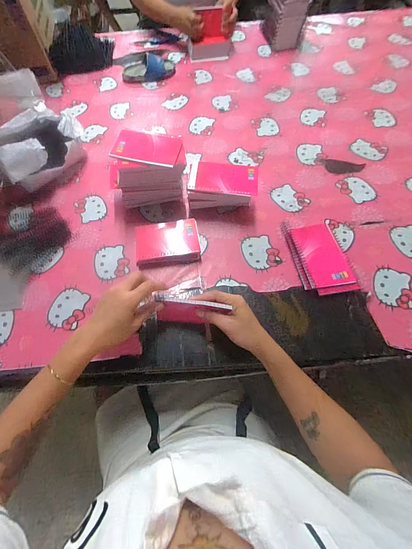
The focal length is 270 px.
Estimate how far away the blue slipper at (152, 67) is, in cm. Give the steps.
Opposite edges: (123, 70), (175, 67)
Actual size parallel to the image plane ≈ 17.2 cm
Size in the image = √((175 − 123)² + (70 − 67)²) = 52 px
Depth = focal length × actual size / size in the image = 270 × 17.2 / 52 = 89.3 cm
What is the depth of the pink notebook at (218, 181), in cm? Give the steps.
Opposite edges: (189, 175), (257, 182)
Actual size parallel to the image plane ≈ 14.7 cm
Size in the image = √((257 − 189)² + (182 − 175)²) = 68 px
Depth = focal length × actual size / size in the image = 270 × 14.7 / 68 = 58.4 cm
